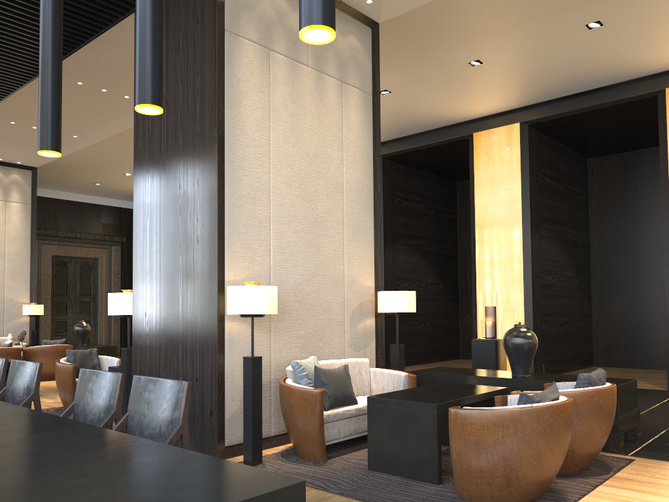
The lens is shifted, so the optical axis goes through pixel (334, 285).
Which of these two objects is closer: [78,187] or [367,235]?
[367,235]

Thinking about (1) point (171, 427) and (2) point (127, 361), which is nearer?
(1) point (171, 427)

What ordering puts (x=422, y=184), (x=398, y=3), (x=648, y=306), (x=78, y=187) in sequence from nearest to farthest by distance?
(x=398, y=3), (x=648, y=306), (x=422, y=184), (x=78, y=187)

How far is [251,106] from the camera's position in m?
4.80

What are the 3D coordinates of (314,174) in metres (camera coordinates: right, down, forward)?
(-0.18, -1.02, 5.35)

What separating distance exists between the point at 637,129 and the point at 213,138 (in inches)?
317

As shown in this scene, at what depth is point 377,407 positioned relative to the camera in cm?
406

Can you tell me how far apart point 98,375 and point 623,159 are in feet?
35.7

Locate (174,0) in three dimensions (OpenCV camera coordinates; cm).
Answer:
(-137, -244, 495)

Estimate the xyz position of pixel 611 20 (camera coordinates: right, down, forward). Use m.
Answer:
(3.14, -3.00, 6.56)

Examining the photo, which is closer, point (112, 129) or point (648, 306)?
point (112, 129)

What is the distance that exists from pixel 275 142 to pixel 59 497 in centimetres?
403

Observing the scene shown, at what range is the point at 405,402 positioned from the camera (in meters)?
3.90

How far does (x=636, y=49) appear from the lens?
23.9 feet

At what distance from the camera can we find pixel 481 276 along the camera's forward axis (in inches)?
386

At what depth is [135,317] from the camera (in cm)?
523

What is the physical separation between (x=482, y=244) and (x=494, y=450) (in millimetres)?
6988

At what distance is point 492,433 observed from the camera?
10.5 feet

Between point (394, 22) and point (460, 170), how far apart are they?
20.5 feet

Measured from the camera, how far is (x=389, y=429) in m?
3.99

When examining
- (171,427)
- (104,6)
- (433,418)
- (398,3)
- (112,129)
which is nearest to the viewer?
(171,427)

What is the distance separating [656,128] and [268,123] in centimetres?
768

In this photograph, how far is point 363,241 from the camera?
5855 millimetres
